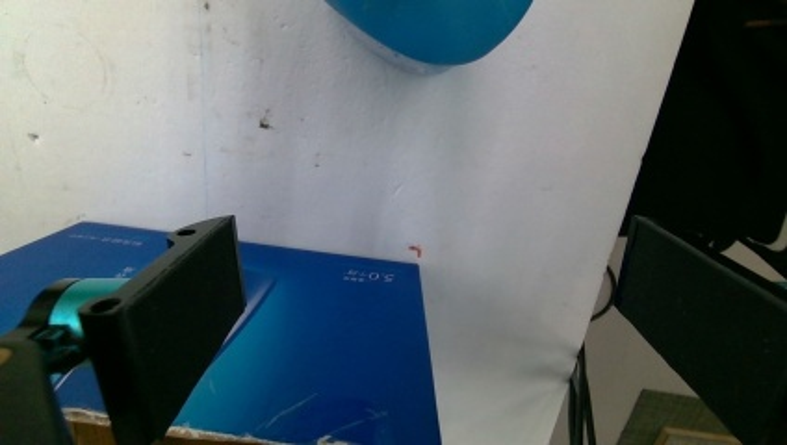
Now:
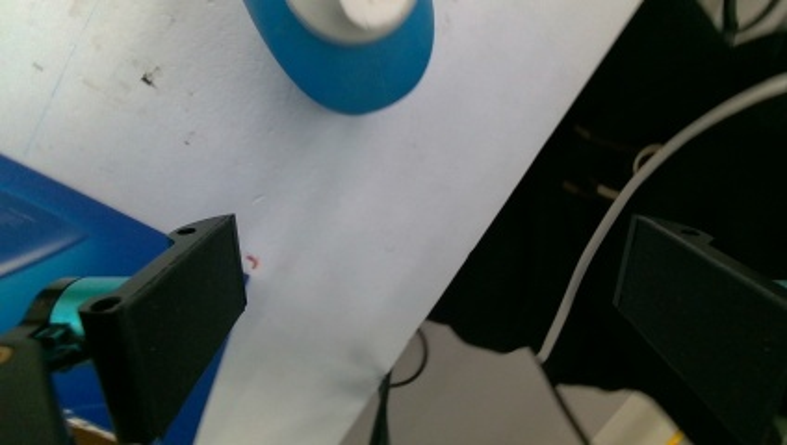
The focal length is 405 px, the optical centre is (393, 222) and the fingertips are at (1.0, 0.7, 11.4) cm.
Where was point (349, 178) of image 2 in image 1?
[478, 132]
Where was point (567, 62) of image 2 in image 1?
out of view
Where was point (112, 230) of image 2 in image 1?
[293, 267]
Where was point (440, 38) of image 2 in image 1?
out of view
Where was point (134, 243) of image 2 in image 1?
[314, 273]
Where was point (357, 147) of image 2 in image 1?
[473, 97]
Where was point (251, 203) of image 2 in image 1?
[392, 196]
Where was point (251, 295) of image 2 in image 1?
[426, 282]
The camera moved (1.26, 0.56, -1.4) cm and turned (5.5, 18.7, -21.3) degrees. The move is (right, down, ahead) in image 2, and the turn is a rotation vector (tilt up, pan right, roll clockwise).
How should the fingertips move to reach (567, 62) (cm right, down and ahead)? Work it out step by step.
In image 1: out of view, so can't triangulate
Depth: about 29.9 cm
Right of the camera: about 12.9 cm
Down from the camera: about -12.0 cm
From the fingertips = (right, down, depth) - fingertips = (12.9, -12.0, 29.9) - (1.0, 0.7, 11.4) = (11.9, -12.7, 18.5) cm
Is that point where the fingertips would close? no
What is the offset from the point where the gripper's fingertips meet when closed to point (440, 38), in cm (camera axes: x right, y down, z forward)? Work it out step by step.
In image 1: out of view, so can't triangulate
Depth: about 27.7 cm
Right of the camera: about 3.2 cm
Down from the camera: about -12.8 cm
From the fingertips = (right, down, depth) - fingertips = (3.2, -12.8, 27.7) - (1.0, 0.7, 11.4) = (2.2, -13.5, 16.3) cm
Is that point where the fingertips would close? no
